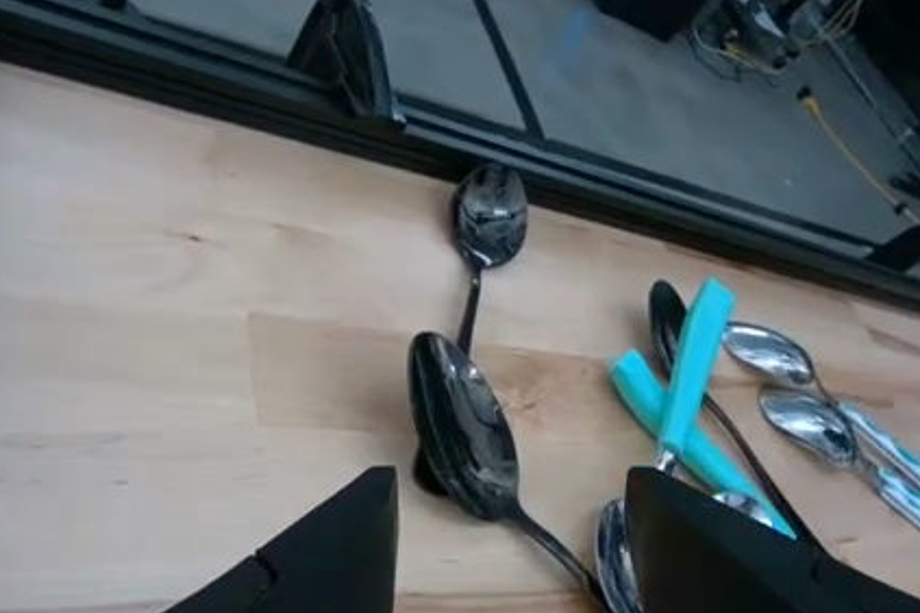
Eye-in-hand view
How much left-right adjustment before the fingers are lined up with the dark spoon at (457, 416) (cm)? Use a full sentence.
With respect to the gripper tips, the lateral displacement of the dark spoon at (457, 416) is 0.8cm left.

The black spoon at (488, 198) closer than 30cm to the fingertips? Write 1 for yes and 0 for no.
1

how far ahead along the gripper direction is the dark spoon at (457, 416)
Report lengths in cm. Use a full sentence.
Counting only the direction the gripper points, the dark spoon at (457, 416) is ahead of the jaw tips by 11.3cm.

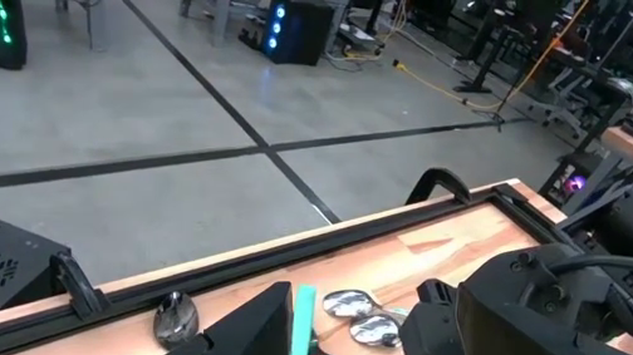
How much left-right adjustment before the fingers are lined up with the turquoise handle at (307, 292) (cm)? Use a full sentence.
With respect to the gripper tips, the lateral displacement of the turquoise handle at (307, 292) is 4.4cm left.

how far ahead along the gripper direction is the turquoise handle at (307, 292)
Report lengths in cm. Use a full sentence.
Counting only the direction the gripper points, the turquoise handle at (307, 292) is ahead of the jaw tips by 27.9cm.

